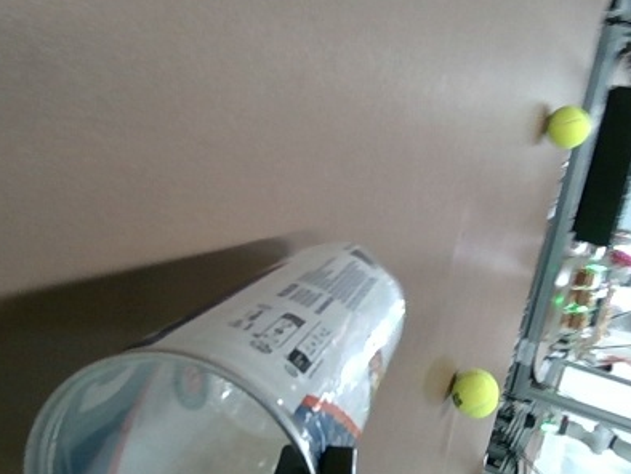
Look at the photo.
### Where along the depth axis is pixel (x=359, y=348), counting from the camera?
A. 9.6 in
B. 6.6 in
A

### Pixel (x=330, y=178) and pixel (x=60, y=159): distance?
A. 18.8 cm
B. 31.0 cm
A

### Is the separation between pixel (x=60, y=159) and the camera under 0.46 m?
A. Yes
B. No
A

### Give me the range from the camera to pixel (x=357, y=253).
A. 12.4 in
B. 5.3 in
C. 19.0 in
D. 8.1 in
A

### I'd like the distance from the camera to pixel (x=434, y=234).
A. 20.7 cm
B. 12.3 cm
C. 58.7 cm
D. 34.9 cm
C

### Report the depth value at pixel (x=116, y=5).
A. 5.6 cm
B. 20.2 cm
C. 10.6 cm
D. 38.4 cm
B

